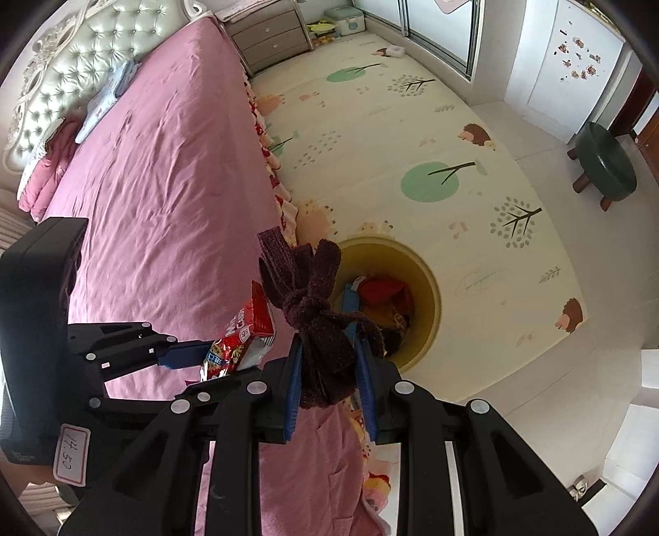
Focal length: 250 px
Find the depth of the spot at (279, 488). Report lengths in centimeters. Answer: The distance from the camera to the spot at (279, 488) is 20.9 cm.
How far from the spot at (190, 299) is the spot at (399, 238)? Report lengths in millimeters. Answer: As the crow flies, the spot at (399, 238) to the spot at (190, 299) is 639 mm.
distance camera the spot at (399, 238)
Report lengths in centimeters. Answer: The range from the camera to the spot at (399, 238) is 76.1 cm.
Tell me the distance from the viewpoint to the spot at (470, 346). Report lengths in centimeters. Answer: In this image, the depth of the spot at (470, 346) is roughly 64.8 cm.
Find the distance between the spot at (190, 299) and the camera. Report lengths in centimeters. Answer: The spot at (190, 299) has a depth from the camera of 28.2 cm.
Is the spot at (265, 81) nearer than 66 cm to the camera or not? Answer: no
